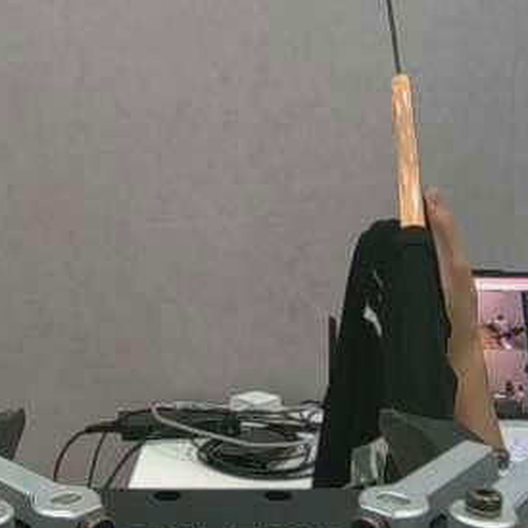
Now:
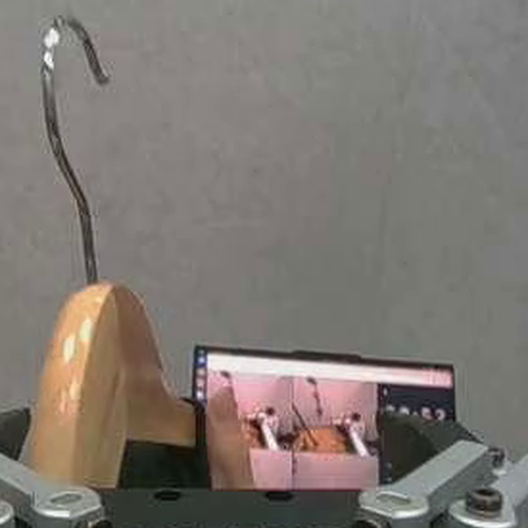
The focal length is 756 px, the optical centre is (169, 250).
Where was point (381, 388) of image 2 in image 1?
[524, 295]
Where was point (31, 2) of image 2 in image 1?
[199, 18]
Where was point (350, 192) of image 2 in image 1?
[479, 143]
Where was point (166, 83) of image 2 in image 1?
[314, 69]
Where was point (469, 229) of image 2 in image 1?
out of view
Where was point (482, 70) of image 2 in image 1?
out of view
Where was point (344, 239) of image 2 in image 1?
[477, 182]
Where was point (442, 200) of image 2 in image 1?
out of view
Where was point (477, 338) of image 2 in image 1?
out of view
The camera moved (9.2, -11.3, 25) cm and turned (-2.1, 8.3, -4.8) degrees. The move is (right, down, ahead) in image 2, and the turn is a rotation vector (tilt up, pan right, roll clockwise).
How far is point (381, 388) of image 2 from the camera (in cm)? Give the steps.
Match in image 1: (524, 295)
Lens distortion: small
Corrected for the turn = (524, 295) rotated by (2.1, -8.3, 4.8) degrees = (394, 289)
Shift in y = 289 - 388 = -99 px
Pixels from centre = 289 - 250 = 39 px
Depth = (focal length × move down - pixels from centre × move ahead) / shift = (756 × (-11.3) - 39 × 25) / (-99) = (-8542.8 - 975) / (-99) = -9517.8 / (-99) = 96.1 cm
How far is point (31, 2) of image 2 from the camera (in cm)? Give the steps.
Match in image 1: (199, 18)
Lens distortion: small
Corrected for the turn = (199, 18) rotated by (2.1, -8.3, 4.8) degrees = (110, -15)
Shift in x = 110 - 31 = 79 px
Pixels from centre = 110 - 169 = -59 px
Depth = (focal length × move right - pixels from centre × move ahead) / shift = (756 × 9.2 - (-59) × 25) / 79 = (6955.2 - (-1475)) / 79 = 8430.2 / 79 = 106.7 cm
